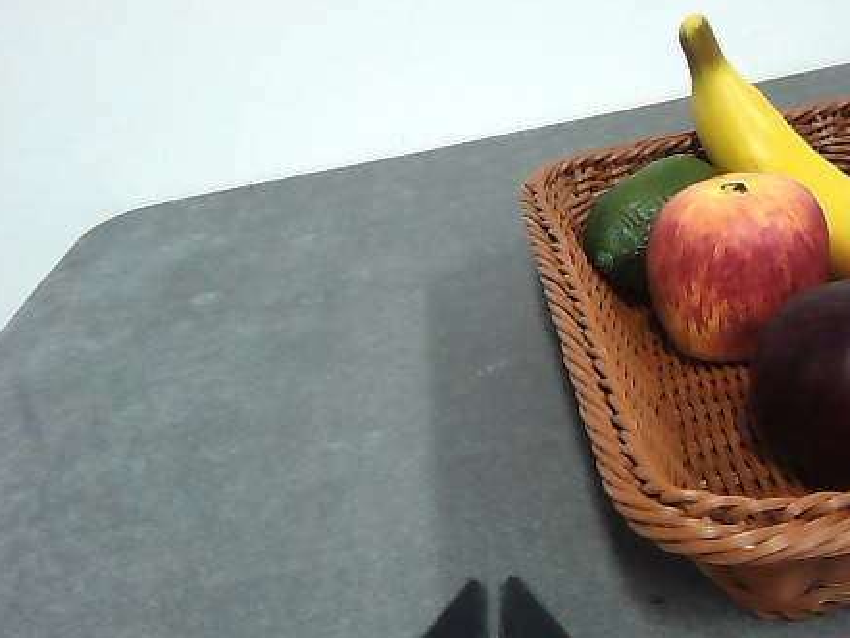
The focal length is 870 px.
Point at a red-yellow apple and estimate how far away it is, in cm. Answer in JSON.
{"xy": [739, 241], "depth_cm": 31.5}
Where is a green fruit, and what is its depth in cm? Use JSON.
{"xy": [624, 212], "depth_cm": 38.3}
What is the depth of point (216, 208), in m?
0.681
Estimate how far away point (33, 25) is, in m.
0.632
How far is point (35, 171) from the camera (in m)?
0.685
